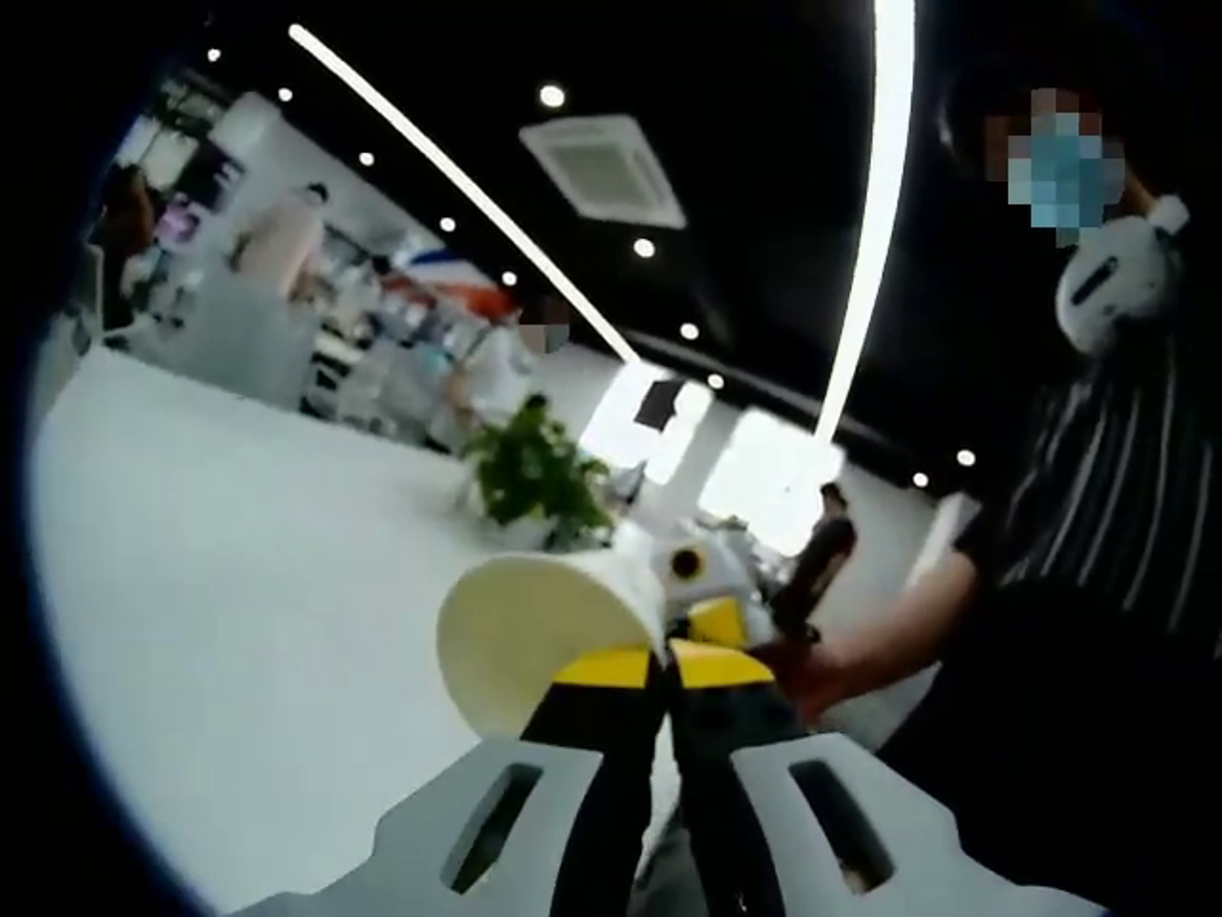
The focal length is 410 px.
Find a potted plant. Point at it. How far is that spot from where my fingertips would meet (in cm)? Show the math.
Where the fingertips would meet: pixel (646, 627), depth ≈ 12.4 cm
Potted plant: pixel (537, 486), depth ≈ 83.3 cm
Forward = object depth − fingertip depth = 83.3 − 12.4 = 70.9 cm
Right of the fingertips ≈ -24.4 cm
Down from the fingertips ≈ -1.7 cm
Distance = √(forward² + right² + down²) = √(70.9² + (-24.4)² + (-1.7)²) = 75.0 cm
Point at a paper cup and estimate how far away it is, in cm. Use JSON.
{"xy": [520, 616], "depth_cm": 10.2}
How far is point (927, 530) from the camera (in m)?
4.61
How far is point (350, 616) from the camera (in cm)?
35.3
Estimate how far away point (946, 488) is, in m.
4.61
